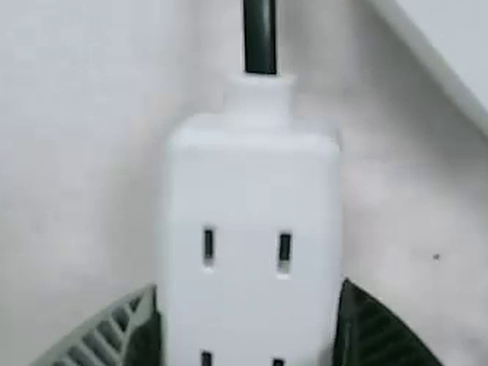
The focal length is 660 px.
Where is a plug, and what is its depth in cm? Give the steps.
Position in the image: (249, 238)
Edges: (159, 243), (339, 248)
Span in the image = √((339 - 159)² + (248 - 243)²) = 180 px
Actual span ≈ 2.9 cm
Distance from the camera = focal length · actual span / span in the image = 660 · 2.9 / 180 = 10.6 cm
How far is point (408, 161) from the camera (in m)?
0.135
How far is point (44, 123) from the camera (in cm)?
15.1
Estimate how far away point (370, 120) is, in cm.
13.5
